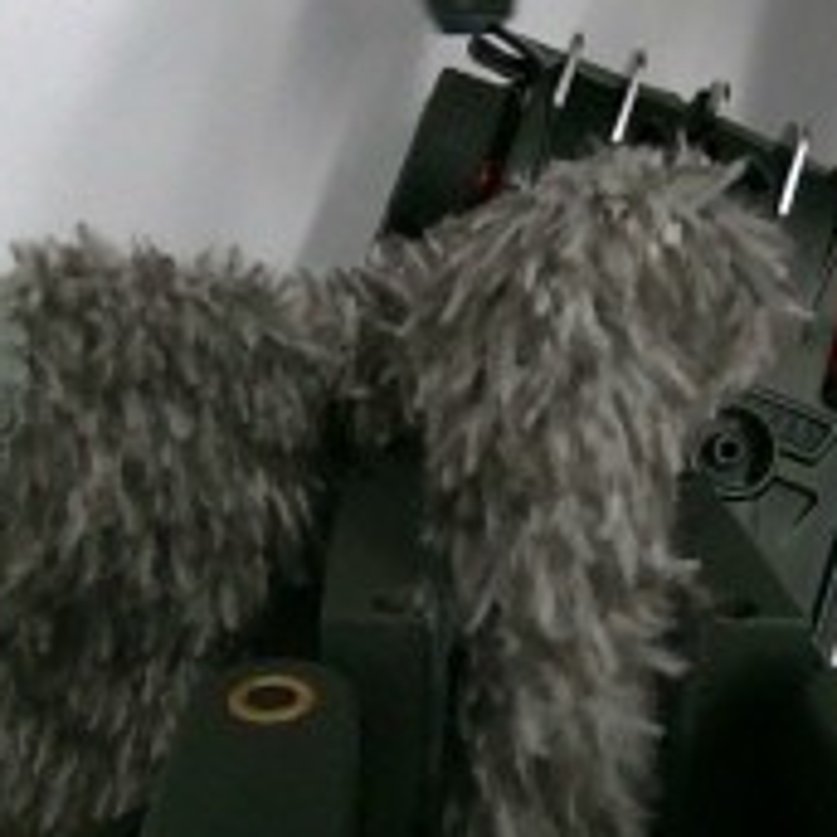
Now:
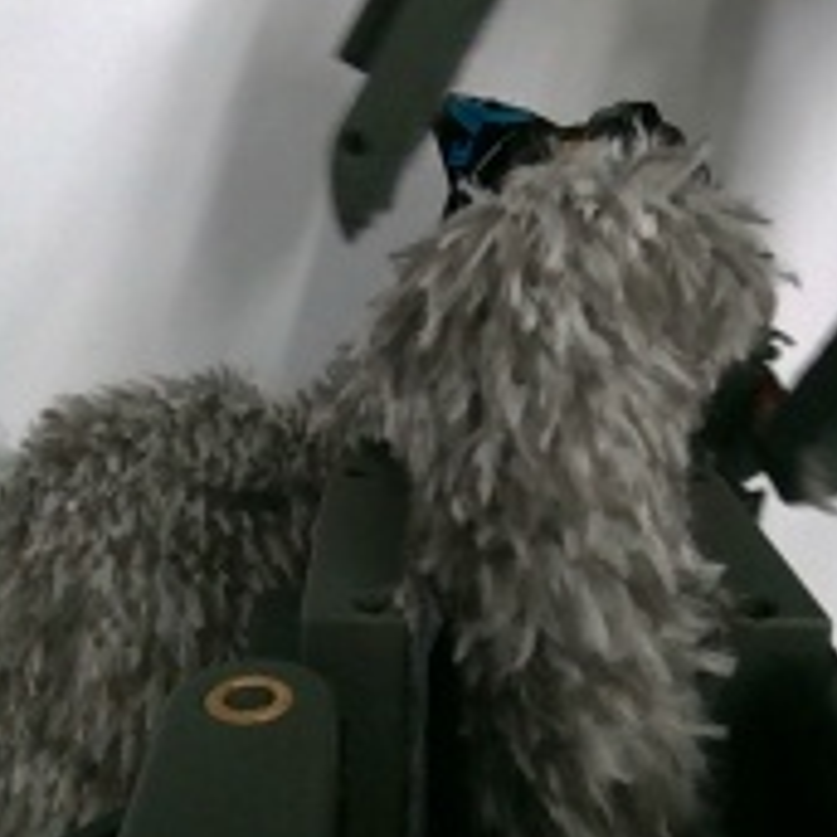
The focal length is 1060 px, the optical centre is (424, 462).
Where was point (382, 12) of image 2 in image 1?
moved
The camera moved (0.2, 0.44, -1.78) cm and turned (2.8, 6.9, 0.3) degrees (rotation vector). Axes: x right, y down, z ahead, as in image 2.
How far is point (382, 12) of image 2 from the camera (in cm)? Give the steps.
Same point in image 1: it moved, so can't triangulate
Depth by eye ≈ 13.2 cm
